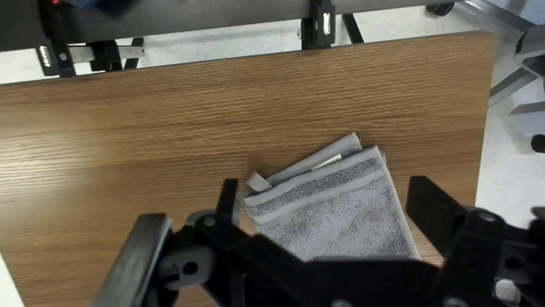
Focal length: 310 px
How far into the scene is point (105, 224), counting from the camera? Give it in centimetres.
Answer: 42
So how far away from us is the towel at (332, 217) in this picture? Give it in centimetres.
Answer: 41
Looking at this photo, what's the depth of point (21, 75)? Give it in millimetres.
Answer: 1070
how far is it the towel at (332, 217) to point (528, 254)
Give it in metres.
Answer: 0.31
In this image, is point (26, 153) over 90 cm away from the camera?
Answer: nope
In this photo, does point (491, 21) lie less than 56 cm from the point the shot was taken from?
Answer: nope
